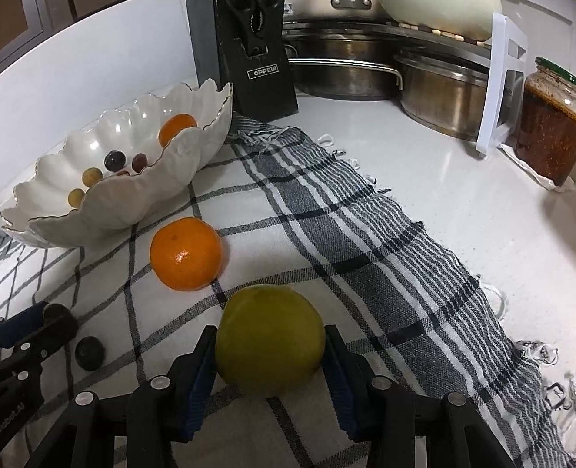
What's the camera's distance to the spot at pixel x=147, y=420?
5.0 cm
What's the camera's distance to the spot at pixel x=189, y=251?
14.0 cm
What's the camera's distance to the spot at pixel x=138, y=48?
30.9 cm
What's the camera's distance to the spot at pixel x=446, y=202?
19.3 cm
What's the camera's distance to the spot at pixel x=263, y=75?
28.8 cm
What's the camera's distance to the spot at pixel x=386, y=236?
16.6 cm
